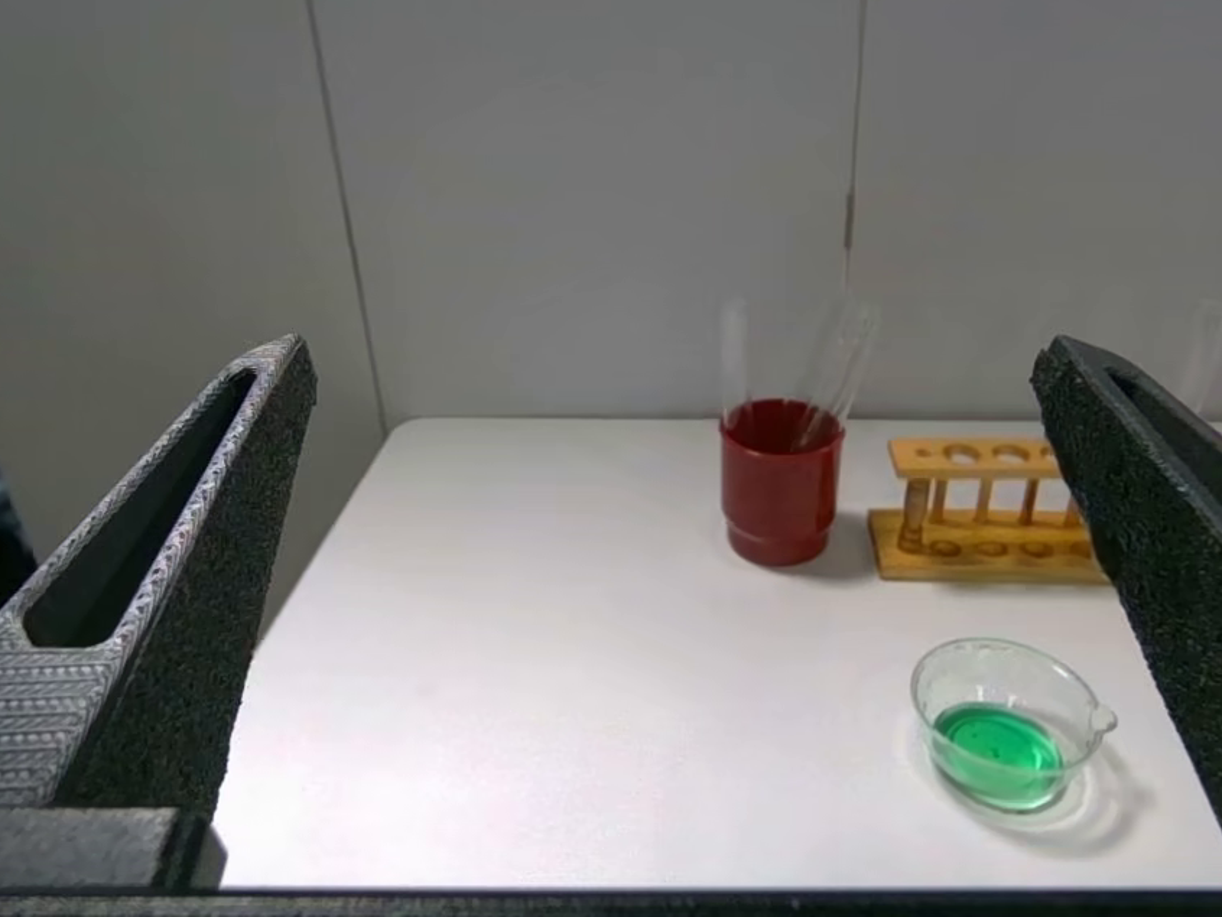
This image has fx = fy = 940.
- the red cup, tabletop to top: 0.079 m
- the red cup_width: 0.072 m
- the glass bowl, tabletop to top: 0.026 m
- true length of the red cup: 0.112 m
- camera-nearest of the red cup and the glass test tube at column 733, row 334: the red cup
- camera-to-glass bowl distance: 0.481 m
